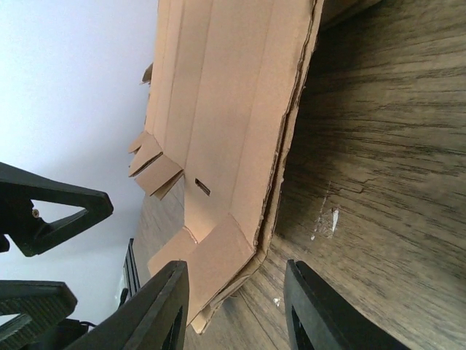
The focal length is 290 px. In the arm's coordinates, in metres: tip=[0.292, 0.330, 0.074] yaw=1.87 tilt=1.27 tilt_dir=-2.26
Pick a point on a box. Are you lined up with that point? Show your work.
Box: pixel (230, 65)
Going straight down, the gripper lands at: (363, 288)
Gap right in the image ≈ -0.030 m
Gap up in the image ≈ 0.137 m
Image right, in the arm's axes = (cos(yaw), sin(yaw)) = (cos(1.87), sin(1.87)) = (-0.295, 0.956)
Image up, in the arm's axes = (-sin(yaw), cos(yaw)) = (-0.956, -0.295)
Move = gap right × image right + gap up × image up = -0.030 × (-0.295, 0.956) + 0.137 × (-0.956, -0.295) = (-0.122, -0.069) m
Goal = tip + move = (0.292, 0.330) + (-0.122, -0.069) = (0.170, 0.261) m
Distance to move = √((-0.122)² + (-0.069)²) = 0.140 m
Lined up (within 0.02 m)? 0.140 ≥ 0.02, so no
